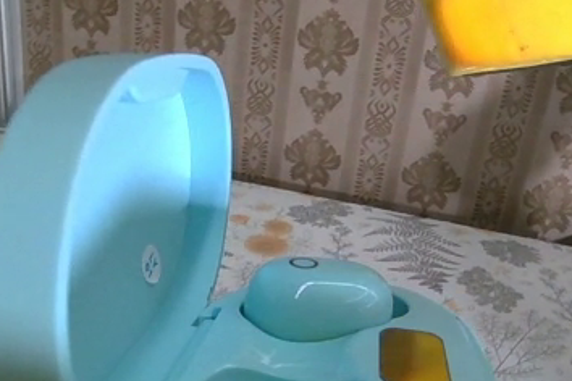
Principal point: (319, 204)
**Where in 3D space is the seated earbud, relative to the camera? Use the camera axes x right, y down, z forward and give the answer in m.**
(-0.002, 0.013, 0.085)

